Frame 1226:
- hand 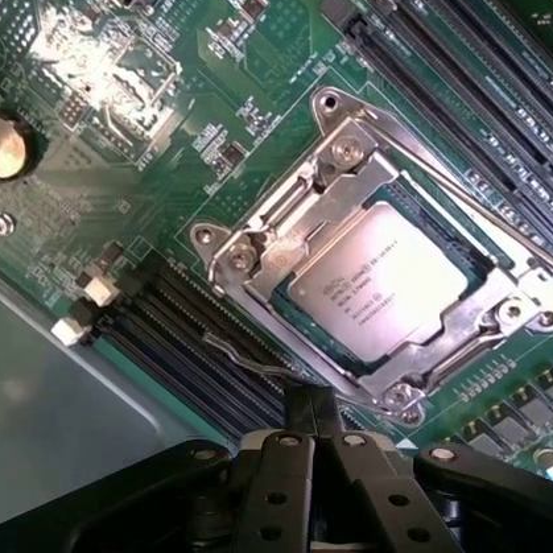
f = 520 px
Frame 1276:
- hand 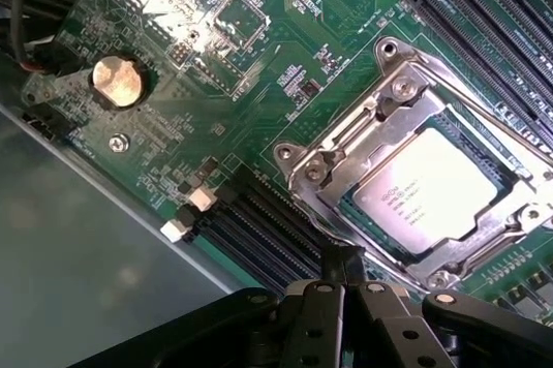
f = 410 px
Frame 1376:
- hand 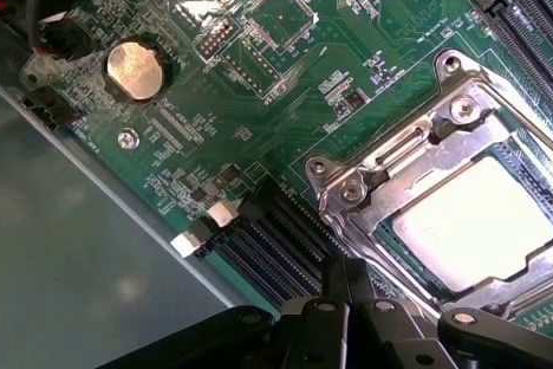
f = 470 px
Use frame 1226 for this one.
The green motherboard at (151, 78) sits 15 cm from the camera.
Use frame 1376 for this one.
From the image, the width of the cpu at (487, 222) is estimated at 4 cm.
